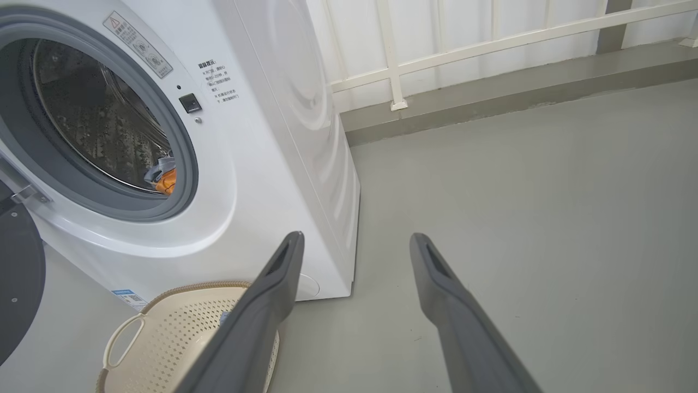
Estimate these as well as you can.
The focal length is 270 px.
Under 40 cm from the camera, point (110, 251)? no
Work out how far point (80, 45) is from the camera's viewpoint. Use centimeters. ~28.8 cm
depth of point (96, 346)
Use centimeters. ~64.5 cm
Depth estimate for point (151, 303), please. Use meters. ~0.526 m
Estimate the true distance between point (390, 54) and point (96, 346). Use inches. ~49.2 in
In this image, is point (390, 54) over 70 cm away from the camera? yes
